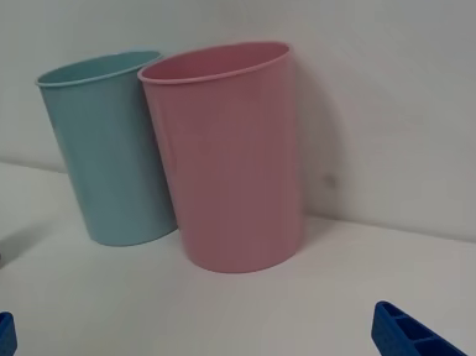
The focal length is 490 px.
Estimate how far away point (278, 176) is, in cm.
49.5
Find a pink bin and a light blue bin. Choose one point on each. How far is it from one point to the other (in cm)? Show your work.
Pink bin: pixel (226, 137), depth ≈ 46.1 cm
Light blue bin: pixel (100, 121), depth ≈ 55.2 cm
Difference in the image plane ≈ 13.9 cm
Depth difference = 55.2 - 46.1 = 9.1 cm
Total distance = √(difference in the image plane² + depth difference²) = √(13.9² + 9.1²) = 16.6 cm
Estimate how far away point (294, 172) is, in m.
0.52
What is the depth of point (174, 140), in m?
0.49
